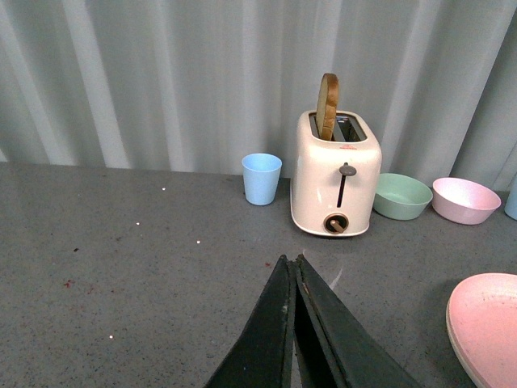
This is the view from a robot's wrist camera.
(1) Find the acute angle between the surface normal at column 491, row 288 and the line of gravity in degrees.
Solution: 54 deg
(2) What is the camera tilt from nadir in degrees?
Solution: 59 deg
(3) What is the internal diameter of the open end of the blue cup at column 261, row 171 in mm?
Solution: 72 millimeters
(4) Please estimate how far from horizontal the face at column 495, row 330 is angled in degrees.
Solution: 6 deg
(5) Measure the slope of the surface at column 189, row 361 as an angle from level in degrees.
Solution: 0 deg
